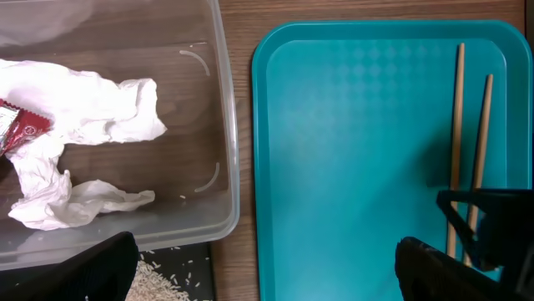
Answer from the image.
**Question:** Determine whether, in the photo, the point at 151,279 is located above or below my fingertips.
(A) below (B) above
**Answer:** (A) below

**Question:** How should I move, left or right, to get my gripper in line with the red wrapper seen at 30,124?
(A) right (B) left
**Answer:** (B) left

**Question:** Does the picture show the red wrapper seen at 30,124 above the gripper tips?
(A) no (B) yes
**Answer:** (B) yes

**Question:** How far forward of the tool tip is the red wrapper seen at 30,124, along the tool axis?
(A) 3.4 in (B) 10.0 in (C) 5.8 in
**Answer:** (C) 5.8 in

